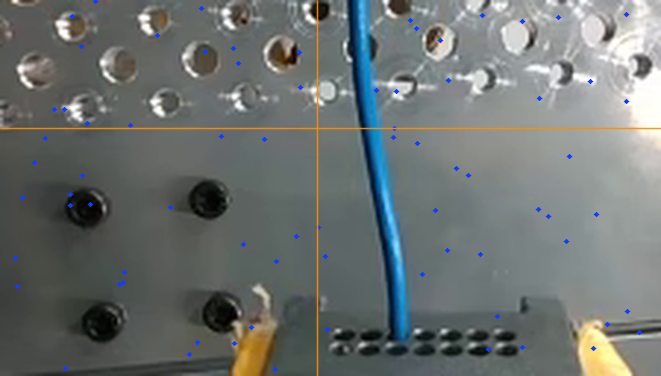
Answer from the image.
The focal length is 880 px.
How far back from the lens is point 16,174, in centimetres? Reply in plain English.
Seen from the camera, point 16,174 lies at a depth of 23.2 centimeters.
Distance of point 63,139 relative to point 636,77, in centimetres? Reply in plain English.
Measured point to point, point 636,77 and point 63,139 are 14.6 centimeters apart.
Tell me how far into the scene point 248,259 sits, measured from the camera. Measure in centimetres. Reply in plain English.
Measured from the camera, point 248,259 is 23.3 centimeters away.
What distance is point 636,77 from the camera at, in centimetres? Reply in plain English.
Point 636,77 has a depth from the camera of 22.3 centimeters.
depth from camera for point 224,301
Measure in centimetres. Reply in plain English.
In this image, the depth of point 224,301 is roughly 23.2 centimeters.
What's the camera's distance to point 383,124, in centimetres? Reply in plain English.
The depth of point 383,124 is 22.6 centimeters.
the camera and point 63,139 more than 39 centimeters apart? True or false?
False.
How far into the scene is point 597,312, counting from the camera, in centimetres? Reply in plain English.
Measured from the camera, point 597,312 is 23.1 centimeters away.
